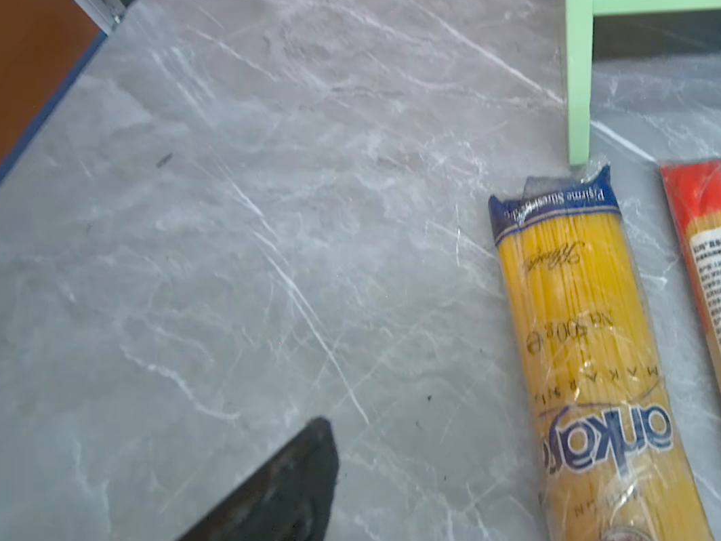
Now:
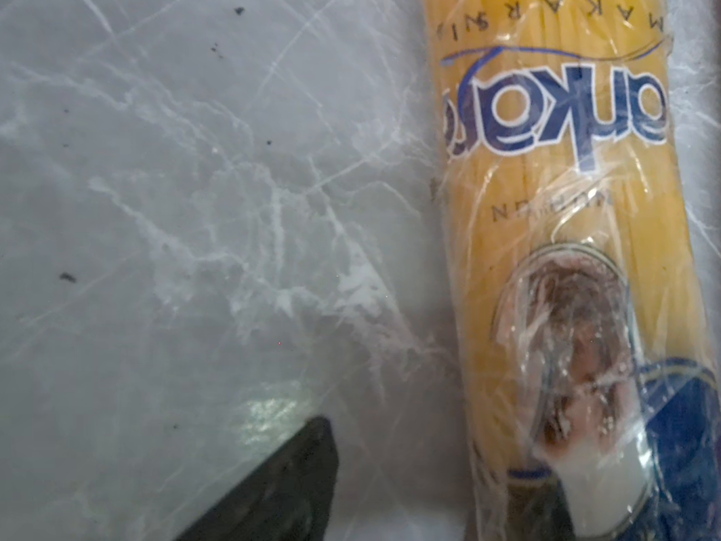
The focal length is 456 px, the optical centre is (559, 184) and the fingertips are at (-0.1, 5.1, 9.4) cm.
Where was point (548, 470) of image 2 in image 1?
out of view
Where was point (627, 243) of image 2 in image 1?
[656, 522]
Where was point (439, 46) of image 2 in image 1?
[536, 407]
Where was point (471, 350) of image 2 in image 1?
out of view
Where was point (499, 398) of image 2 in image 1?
out of view
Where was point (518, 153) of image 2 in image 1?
[585, 470]
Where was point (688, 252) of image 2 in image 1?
[704, 524]
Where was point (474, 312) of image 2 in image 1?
out of view
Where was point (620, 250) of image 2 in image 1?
[652, 528]
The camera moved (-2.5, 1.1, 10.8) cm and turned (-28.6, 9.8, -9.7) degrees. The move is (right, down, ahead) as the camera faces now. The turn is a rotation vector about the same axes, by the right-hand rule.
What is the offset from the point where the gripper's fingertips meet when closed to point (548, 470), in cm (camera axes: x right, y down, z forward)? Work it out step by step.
Match in image 1: out of view, so can't triangulate
Depth by eye ≈ 9.4 cm
Right of the camera ≈ -0.2 cm
Down from the camera ≈ 5.6 cm
From the fingertips = (right, down, depth) - fingertips = (-0.2, 5.6, 9.4) - (-0.1, 5.1, 9.4) = (-0.1, 0.5, 0.0) cm
If I closed now, would that point be between the fingertips? yes
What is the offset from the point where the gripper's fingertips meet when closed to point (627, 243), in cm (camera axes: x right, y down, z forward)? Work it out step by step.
Match in image 1: (656, 522)
Lens distortion: small
Corrected for the turn = (656, 522) rotated by (28.6, -9.8, 9.7) degrees = (535, 249)
Shift in x = 535 - 627 = -92 px
Pixels from centre = 535 - 559 = -24 px
Depth = (focal length × move right - pixels from centre × move ahead) / shift = (456 × (-2.5) - (-24) × 10.8) / (-92) = (-1140 - (-259.2)) / (-92) = -880.8 / (-92) = 9.6 cm
Right of the camera = (x - centre x) × depth / focal length = (627 - 559) × 9.6 / 456 = 1.4 cm
Down from the camera = (y - centre y) × depth / focal length = (243 - 184) × 9.6 / 456 = 1.2 cm
From the fingertips = (right, down, depth) - fingertips = (1.4, 1.2, 9.6) - (-0.1, 5.1, 9.4) = (1.5, -3.9, 0.2) cm
If I closed now, would that point be between the fingertips? no
